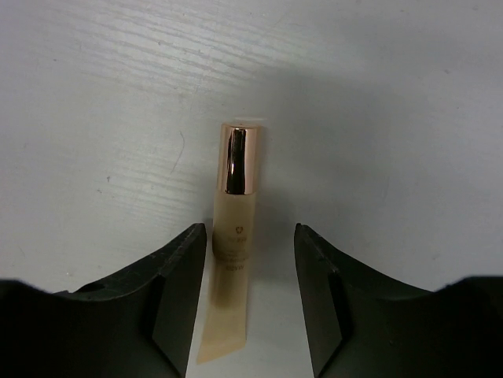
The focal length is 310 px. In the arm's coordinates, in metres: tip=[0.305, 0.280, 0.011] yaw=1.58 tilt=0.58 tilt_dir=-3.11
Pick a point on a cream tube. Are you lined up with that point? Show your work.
Cream tube: pixel (224, 334)
Going straight down, the gripper lands at: (248, 231)
Offset right in the picture ≈ -0.014 m
Offset up in the picture ≈ -0.057 m
Picture right, in the arm's axes = (cos(yaw), sin(yaw)) = (cos(1.58), sin(1.58)) = (-0.009, 1.000)
Picture up, in the arm's axes = (-sin(yaw), cos(yaw)) = (-1.000, -0.009)
Move = offset right * picture right + offset up * picture up = -0.014 * (-0.009, 1.000) + (-0.057) * (-1.000, -0.009) = (0.057, -0.013) m
New position = tip + move = (0.305, 0.280) + (0.057, -0.013) = (0.362, 0.267) m
Length of the move = sqrt(0.057^2 + (-0.013)^2) = 0.058 m
Lined up (within 0.02 m)? 0.058 >= 0.02, so no
